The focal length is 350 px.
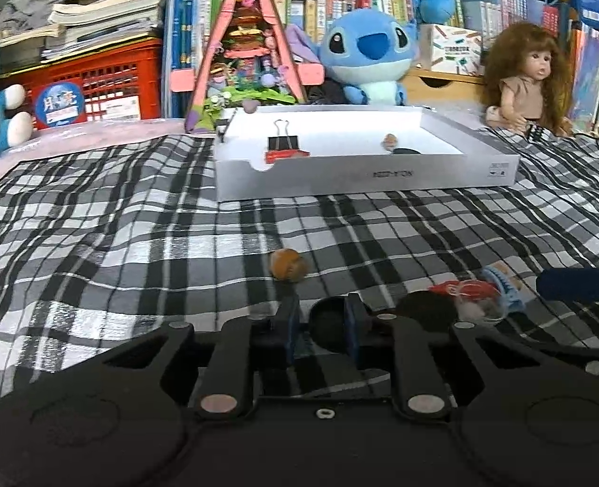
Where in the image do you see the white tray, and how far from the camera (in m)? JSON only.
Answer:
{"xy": [365, 182], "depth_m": 0.287}

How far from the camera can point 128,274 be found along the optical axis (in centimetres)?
19.7

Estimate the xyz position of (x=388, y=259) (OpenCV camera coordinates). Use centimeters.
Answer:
(5.5, 1.0, 21.5)

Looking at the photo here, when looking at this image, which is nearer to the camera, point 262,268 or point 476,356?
point 476,356

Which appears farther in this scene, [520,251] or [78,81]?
[78,81]

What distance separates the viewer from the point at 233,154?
1.159 ft

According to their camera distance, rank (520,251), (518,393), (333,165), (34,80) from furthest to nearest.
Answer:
(34,80) → (333,165) → (520,251) → (518,393)

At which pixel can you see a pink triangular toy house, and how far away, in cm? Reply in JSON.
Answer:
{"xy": [246, 45], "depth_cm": 43.2}

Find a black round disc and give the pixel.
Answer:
(327, 332)

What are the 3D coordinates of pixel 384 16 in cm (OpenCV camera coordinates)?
(12.2, -33.5, 43.4)

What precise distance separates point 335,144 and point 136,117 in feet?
1.13

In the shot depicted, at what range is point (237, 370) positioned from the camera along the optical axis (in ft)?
0.24

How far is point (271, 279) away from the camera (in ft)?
0.66

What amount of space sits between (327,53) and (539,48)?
39.7cm

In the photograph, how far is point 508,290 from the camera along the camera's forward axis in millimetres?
174

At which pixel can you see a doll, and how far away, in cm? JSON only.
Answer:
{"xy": [528, 74], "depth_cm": 49.0}

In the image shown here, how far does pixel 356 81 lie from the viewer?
1.592ft

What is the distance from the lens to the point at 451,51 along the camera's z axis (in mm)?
559

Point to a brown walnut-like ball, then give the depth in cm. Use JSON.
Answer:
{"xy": [287, 265], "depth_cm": 19.7}

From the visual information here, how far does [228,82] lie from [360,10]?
0.749 ft

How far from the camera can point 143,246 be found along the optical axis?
0.22 metres

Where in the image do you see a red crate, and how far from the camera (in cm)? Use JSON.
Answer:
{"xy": [105, 78], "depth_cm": 46.8}

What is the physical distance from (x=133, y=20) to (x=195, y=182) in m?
0.35
